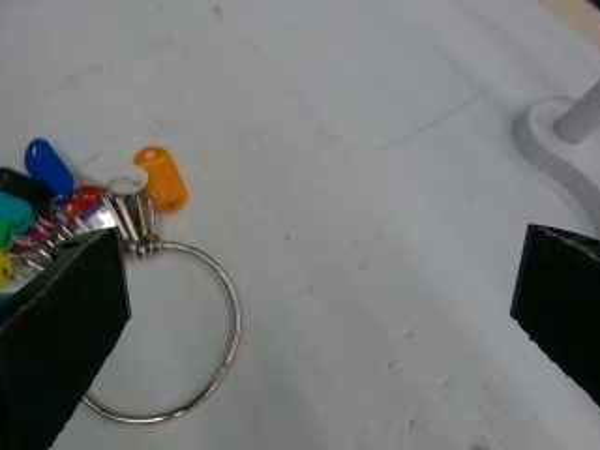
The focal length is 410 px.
The camera sees the blue tag at [47, 169] at a depth of 0.22 m.
